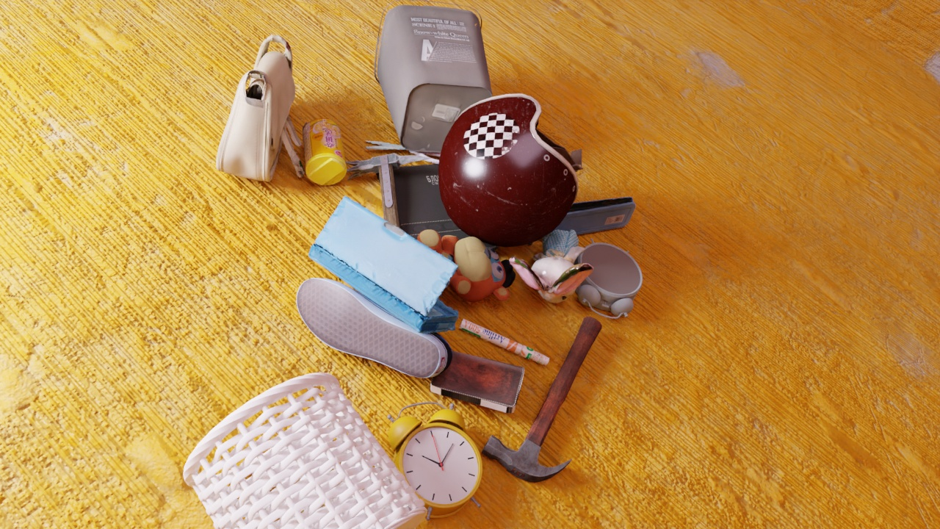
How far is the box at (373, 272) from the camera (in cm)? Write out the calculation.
Endpoints: (319, 232), (457, 317)
Actual size ≈ 23.1 cm
Size in pixels = sqrt((457 - 319)^2 + (317 - 232)^2) = 162 px
Focal length ≈ 670 px
Distance from the camera = focal length * actual size / size in pixels = 670 * 23.1 / 162 = 95.5 cm
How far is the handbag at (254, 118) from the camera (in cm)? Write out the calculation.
Endpoints: (258, 50), (271, 179)
Actual size ≈ 21.2 cm
Size in pixels = sqrt((271 - 258)^2 + (179 - 50)^2) = 130 px
Distance from the camera = focal length * actual size / size in pixels = 670 * 21.2 / 130 = 109.3 cm
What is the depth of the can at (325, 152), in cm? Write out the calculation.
Endpoints: (317, 120), (328, 185)
Actual size ≈ 11.2 cm
Size in pixels = sqrt((328 - 317)^2 + (185 - 120)^2) = 66 px
Distance from the camera = focal length * actual size / size in pixels = 670 * 11.2 / 66 = 113.7 cm
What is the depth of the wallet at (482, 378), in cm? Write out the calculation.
Endpoints: (432, 379), (517, 401)
Actual size ≈ 12.4 cm
Size in pixels = sqrt((517 - 432)^2 + (401 - 379)^2) = 88 px
Distance from the camera = focal length * actual size / size in pixels = 670 * 12.4 / 88 = 94.4 cm
